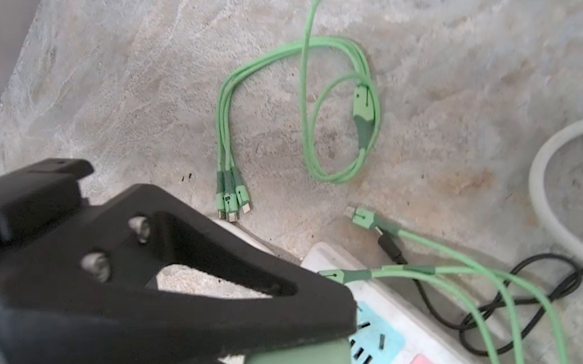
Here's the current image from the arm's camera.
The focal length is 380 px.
Question: By how much does the camera's distance to point (328, 39) exceed its distance to point (540, 278)?
Answer: 95 millimeters

Question: Would you say the white power strip seen at (445, 355) sits under 120 millimeters away from the camera?
Answer: no

Question: Compare the depth of point (185, 183) and point (178, 215); which is closer to the camera?
Answer: point (178, 215)

Question: Work out how far point (540, 278) is from the white power strip seen at (445, 355).
Answer: 68 millimeters

